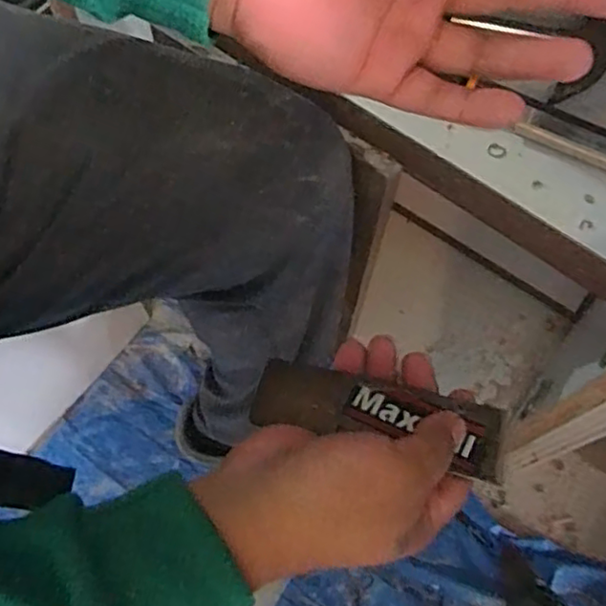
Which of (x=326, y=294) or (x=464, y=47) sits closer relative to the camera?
(x=464, y=47)

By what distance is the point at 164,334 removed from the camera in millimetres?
894

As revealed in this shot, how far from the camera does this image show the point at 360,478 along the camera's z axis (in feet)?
0.875

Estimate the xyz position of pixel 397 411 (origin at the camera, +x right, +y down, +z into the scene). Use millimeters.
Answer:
(51, 59, 342)

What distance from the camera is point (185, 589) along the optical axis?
23.9 centimetres

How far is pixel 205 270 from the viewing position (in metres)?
0.421

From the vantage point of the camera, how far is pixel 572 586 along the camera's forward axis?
0.769m

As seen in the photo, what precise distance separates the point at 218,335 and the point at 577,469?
584mm

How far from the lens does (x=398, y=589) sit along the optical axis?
0.768 metres

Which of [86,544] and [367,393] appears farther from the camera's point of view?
[367,393]

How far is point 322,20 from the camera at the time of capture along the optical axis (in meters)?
0.248

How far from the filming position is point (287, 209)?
0.401m

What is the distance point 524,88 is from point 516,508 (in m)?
0.580

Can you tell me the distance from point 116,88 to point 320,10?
6.09 inches

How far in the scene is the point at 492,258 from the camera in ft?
2.701

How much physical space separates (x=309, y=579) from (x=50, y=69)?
662 mm

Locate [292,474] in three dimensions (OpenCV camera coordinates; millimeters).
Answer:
(-4, 73, 268)

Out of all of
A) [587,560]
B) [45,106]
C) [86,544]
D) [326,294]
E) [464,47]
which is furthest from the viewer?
[587,560]

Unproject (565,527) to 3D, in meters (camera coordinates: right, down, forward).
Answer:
(0.338, 0.289, 0.817)

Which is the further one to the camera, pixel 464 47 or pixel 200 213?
pixel 200 213

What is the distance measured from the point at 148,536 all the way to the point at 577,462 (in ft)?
2.492

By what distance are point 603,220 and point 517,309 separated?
0.440m

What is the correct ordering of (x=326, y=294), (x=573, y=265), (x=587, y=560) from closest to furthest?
(x=573, y=265), (x=326, y=294), (x=587, y=560)
